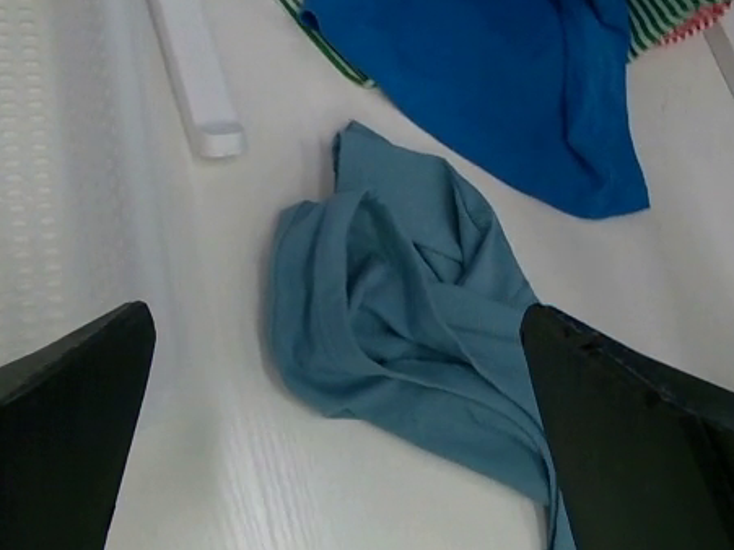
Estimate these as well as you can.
[INFO] closer to viewer point (692, 217) vs point (563, 392): point (563, 392)
[INFO] more distant of point (386, 184) / point (663, 67): point (663, 67)
[INFO] camera depth of point (694, 513): 8 centimeters
[INFO] point (231, 67) depth estimate: 43 centimeters
[INFO] depth reading for point (4, 65): 37 centimeters
